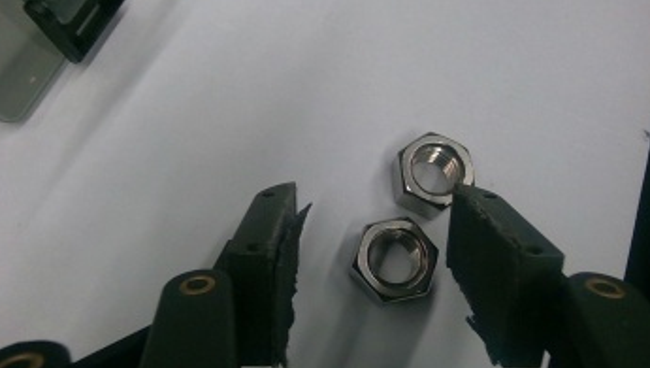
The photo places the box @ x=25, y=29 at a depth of 0.11 m.
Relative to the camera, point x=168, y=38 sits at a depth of 0.14 m.
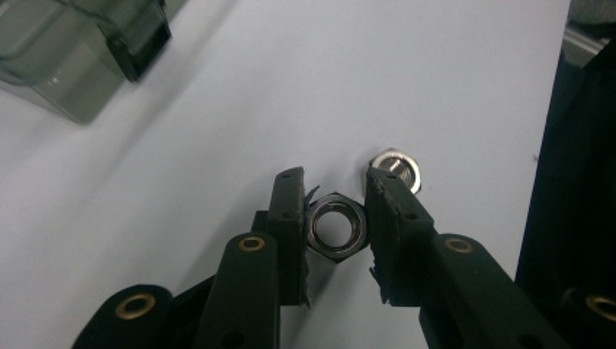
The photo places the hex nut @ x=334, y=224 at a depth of 0.11 m.
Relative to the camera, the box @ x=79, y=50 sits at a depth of 0.10 m.
